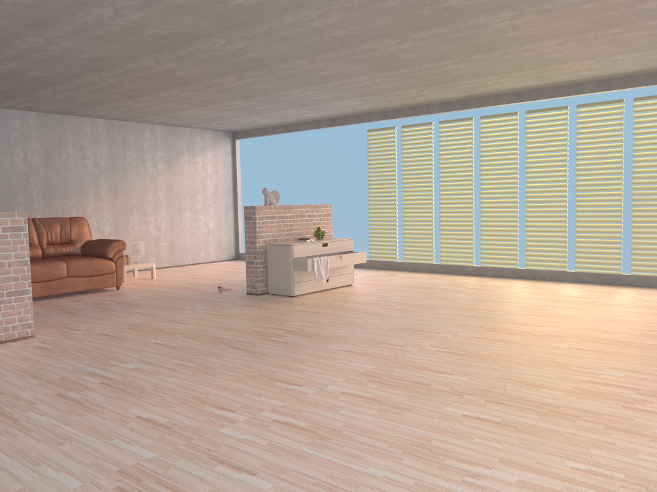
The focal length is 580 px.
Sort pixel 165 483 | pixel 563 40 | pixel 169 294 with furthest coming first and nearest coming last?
pixel 169 294, pixel 563 40, pixel 165 483

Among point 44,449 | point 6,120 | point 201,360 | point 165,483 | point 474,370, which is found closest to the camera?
point 165,483

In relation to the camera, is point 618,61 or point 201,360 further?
point 618,61

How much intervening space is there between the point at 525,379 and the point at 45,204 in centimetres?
747

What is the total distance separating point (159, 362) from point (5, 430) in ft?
4.06

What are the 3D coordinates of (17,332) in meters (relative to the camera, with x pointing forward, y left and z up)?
(4.76, 2.55, -0.71)

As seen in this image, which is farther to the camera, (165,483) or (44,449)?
(44,449)

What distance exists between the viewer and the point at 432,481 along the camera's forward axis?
2.21m

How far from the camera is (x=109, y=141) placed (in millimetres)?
9248

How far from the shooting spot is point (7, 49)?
16.7 feet

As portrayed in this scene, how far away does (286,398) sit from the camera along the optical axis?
319 cm

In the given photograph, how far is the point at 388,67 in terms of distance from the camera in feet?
19.9

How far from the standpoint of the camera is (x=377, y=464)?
2.37 metres

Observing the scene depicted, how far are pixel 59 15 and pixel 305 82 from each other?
9.98ft

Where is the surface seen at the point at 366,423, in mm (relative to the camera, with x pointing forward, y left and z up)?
(2808, -182, -861)

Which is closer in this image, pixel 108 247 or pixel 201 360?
pixel 201 360

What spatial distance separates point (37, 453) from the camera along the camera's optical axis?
2557mm

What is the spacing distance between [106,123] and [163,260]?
245cm

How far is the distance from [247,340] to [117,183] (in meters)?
5.79

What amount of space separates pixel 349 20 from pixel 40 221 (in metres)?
5.17

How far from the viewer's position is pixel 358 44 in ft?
16.8

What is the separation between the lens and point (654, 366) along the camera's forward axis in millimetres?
3648

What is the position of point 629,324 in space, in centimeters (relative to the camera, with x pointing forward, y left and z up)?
(486, -252, -66)
